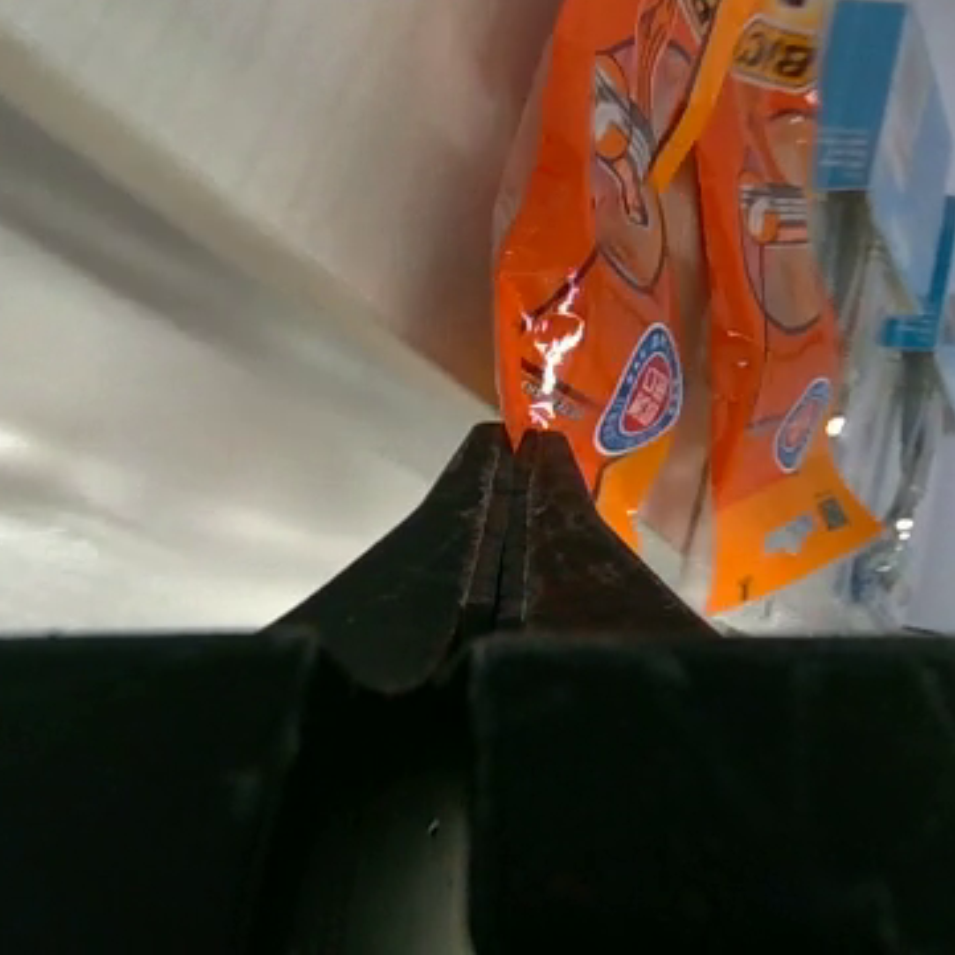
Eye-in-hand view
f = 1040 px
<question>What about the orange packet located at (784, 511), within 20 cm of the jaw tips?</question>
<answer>Yep.</answer>
